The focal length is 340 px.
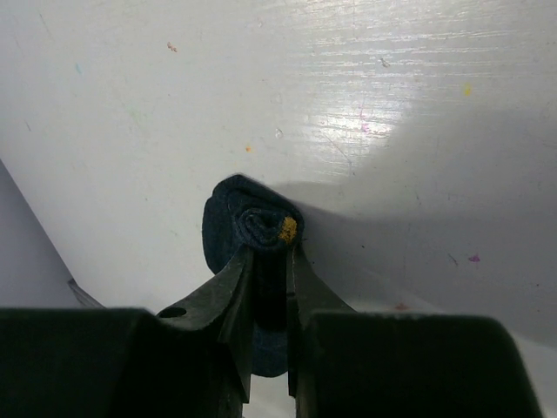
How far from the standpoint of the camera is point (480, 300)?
0.376 ft

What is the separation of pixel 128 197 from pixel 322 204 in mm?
186

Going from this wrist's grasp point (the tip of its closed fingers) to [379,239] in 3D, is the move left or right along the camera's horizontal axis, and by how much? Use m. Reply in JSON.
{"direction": "right", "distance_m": 0.041}

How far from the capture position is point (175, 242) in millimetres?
250

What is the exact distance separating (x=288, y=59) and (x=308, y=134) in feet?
0.087

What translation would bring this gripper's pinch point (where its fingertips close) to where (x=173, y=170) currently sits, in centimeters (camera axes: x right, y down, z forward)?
(-6.0, -4.0, 5.1)

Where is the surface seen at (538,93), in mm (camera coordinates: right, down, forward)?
(59, -26, 79)

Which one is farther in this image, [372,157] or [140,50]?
[140,50]

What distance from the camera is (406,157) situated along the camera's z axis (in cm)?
10.7

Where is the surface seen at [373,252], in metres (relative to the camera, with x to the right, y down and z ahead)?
(0.035, 0.018, 0.135)

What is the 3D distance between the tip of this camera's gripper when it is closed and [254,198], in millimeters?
25

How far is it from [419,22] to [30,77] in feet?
1.007

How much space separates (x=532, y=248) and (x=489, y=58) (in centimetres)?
5.4

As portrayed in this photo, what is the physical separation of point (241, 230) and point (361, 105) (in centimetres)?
7.2

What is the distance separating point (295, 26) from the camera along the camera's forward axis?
108 mm

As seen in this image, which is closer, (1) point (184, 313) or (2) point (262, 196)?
(1) point (184, 313)

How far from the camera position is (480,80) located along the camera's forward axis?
84mm

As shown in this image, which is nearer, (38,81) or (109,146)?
(109,146)

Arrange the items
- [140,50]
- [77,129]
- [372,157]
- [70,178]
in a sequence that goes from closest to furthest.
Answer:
1. [372,157]
2. [140,50]
3. [77,129]
4. [70,178]

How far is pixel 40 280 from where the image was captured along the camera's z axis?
0.606 meters

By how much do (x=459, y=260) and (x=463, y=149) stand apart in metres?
0.039

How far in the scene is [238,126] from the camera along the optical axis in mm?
148

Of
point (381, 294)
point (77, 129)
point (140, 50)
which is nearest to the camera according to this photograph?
point (381, 294)

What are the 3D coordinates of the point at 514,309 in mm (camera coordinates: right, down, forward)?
(73, 33, 108)

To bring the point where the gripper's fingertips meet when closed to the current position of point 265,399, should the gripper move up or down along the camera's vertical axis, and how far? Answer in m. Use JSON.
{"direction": "down", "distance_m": 0.136}

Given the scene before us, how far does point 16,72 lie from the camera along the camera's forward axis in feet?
0.932

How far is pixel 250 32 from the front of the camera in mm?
120
